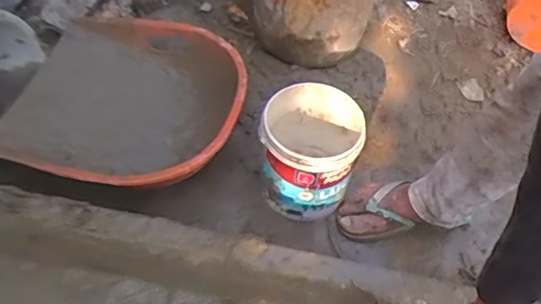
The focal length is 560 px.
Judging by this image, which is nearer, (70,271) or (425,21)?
(70,271)

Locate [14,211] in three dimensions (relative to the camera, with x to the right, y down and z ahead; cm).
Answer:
(-39.3, 9.2, 88.2)

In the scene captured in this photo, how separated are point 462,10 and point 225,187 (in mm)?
831

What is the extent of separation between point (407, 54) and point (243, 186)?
0.551 metres

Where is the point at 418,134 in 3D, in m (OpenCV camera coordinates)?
(0.323, -0.038, 1.192)

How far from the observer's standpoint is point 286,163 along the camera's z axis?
909 mm

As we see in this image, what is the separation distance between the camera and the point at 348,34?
1.220 meters

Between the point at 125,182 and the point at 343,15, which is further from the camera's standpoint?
the point at 343,15

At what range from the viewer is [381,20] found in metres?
1.383

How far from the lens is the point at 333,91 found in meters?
0.980

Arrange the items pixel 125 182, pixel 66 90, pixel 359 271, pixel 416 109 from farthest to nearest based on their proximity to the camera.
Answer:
pixel 416 109
pixel 66 90
pixel 125 182
pixel 359 271

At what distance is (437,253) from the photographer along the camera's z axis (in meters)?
0.997

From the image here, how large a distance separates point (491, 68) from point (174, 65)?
2.474 feet

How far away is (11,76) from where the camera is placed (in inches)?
46.65

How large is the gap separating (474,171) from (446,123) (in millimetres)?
399

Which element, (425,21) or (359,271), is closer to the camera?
(359,271)

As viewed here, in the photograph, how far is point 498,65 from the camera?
1.329 meters

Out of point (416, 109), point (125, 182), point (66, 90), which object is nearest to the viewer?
point (125, 182)

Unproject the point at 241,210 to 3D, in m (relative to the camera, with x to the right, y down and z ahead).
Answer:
(-0.054, 0.109, 1.042)

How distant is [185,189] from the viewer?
1.071 metres

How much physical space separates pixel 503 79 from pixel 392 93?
0.944 ft

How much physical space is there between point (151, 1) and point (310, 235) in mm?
714

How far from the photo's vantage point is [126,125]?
1.102m
